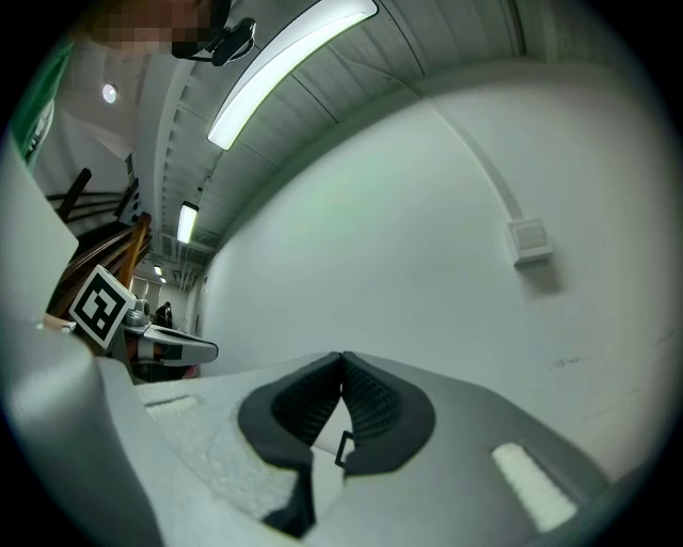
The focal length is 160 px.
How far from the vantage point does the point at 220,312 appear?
1.375 m

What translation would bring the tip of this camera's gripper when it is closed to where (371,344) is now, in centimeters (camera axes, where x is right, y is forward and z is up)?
(8.8, 30.9, -14.5)

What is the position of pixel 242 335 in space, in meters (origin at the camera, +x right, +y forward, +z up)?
(-0.651, 0.918, -0.417)

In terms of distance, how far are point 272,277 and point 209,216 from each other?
7.148 ft

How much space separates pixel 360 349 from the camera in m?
0.431

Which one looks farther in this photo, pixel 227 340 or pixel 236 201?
pixel 236 201

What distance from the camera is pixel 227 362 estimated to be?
1.010 m

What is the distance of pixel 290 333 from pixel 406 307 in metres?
0.475

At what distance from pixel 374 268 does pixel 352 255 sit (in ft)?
0.321

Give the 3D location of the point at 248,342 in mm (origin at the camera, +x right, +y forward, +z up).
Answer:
(-571, 852, -425)

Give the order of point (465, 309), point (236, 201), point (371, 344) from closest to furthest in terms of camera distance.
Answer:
point (465, 309)
point (371, 344)
point (236, 201)

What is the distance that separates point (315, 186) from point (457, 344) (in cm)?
92.6

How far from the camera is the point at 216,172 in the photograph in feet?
4.241

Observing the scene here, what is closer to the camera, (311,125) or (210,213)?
(311,125)

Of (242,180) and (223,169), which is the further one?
(242,180)

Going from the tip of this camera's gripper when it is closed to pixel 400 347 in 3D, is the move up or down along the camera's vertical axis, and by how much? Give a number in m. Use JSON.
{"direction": "down", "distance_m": 0.135}

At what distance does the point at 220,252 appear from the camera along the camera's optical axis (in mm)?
2095

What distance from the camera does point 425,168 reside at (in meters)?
0.446

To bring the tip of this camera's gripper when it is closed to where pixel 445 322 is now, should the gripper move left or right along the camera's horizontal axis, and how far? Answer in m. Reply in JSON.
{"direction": "right", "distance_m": 0.242}

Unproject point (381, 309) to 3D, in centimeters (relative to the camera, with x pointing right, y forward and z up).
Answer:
(10.7, 42.7, -10.1)

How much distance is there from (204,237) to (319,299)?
3.169 metres

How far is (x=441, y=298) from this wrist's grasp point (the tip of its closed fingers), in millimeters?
335

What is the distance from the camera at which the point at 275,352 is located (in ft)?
2.168

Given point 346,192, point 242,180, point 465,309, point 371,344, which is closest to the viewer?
point 465,309

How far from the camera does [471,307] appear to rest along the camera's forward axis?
296 millimetres

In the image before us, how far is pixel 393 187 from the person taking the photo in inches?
20.00

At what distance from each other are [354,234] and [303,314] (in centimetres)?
36.2
